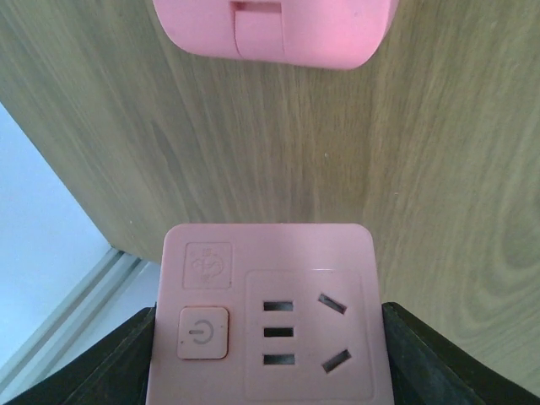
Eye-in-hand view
Must the jaws be moved left so they line up with the pink cube-shaped plastic adapter @ <332, 34>? Yes or no?
No.
Homework: given the wrist camera view, must the robot's hand move up or down to point directly at the pink cube-shaped plastic adapter @ <332, 34>?
Up from the camera's view.
Figure out the distance from the fingertips to the pink power strip @ <268, 316>.
About 0.5 in from the pink power strip @ <268, 316>.
Forward distance along the approach axis, fingertips to the pink cube-shaped plastic adapter @ <332, 34>?
Looks like 0.6 in.
